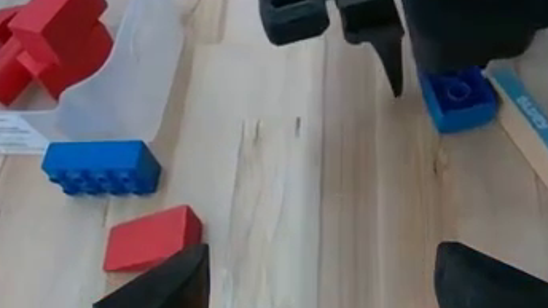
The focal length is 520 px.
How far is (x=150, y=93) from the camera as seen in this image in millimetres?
342

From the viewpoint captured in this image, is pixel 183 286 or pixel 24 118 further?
pixel 24 118

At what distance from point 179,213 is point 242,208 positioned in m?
0.041

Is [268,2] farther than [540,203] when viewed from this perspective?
No

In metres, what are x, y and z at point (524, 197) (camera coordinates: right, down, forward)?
(0.140, 0.024, 0.285)

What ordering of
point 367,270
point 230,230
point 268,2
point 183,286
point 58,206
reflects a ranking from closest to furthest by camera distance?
point 183,286, point 268,2, point 367,270, point 230,230, point 58,206

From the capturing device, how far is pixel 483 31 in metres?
0.194

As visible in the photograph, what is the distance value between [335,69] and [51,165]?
0.194 meters

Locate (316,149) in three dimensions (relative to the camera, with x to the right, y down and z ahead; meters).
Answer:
(0.027, -0.003, 0.326)

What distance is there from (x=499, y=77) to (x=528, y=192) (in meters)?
0.068

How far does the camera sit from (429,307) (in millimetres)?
263

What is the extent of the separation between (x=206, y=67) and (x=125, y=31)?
3.36 inches

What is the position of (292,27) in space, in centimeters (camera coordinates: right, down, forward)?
(0.9, -6.1, 25.3)

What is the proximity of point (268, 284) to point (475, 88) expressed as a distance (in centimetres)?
16.6

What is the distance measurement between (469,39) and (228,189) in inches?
6.86

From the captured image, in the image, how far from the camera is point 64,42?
1.152 ft

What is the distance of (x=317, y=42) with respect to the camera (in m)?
0.373

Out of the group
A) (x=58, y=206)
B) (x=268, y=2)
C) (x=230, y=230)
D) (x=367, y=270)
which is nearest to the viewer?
(x=268, y=2)

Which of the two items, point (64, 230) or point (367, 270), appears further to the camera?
point (64, 230)

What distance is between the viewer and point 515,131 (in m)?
0.296

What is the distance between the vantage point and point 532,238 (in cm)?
27.2

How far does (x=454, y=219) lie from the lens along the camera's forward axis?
11.24 inches

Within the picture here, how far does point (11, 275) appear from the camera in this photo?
31.7 centimetres
